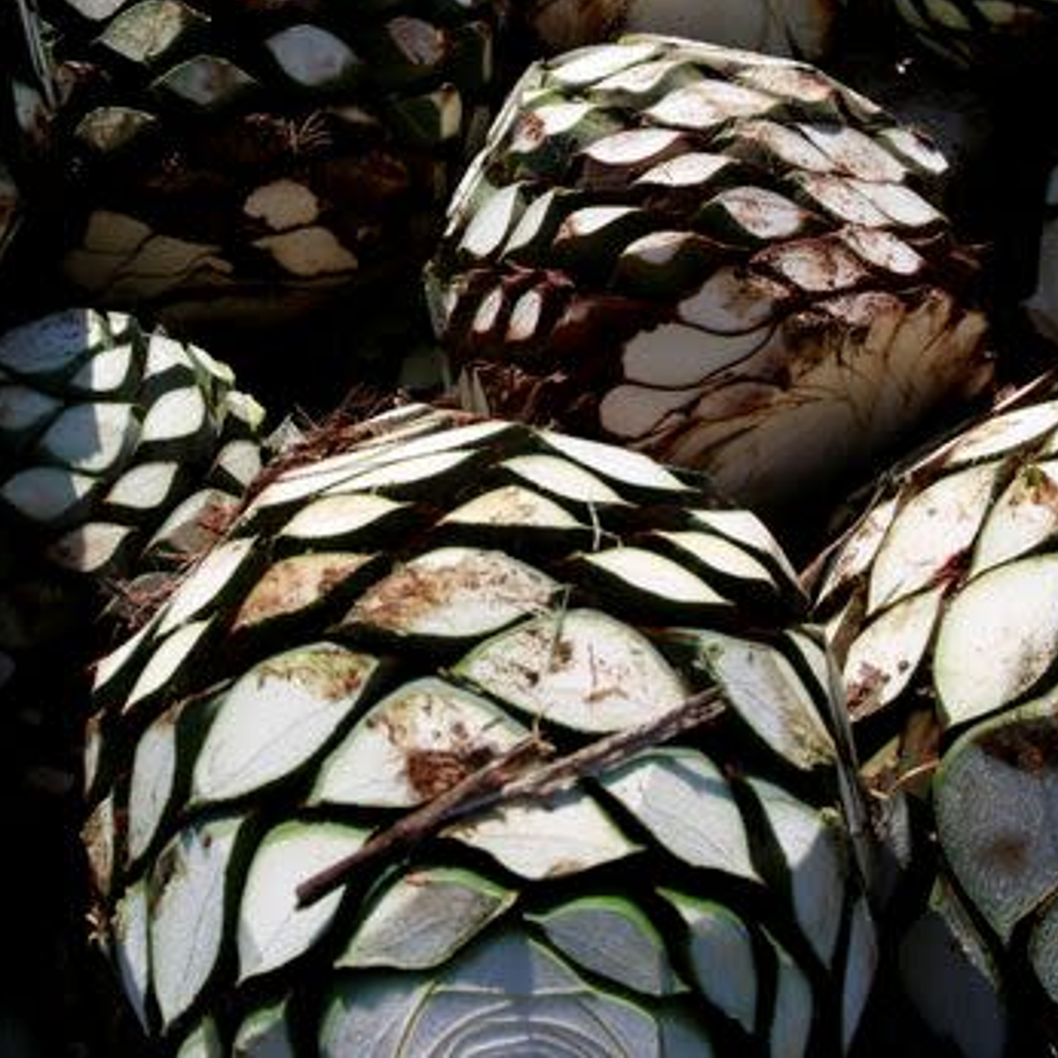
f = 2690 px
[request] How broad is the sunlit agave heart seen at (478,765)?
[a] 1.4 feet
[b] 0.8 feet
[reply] [a] 1.4 feet
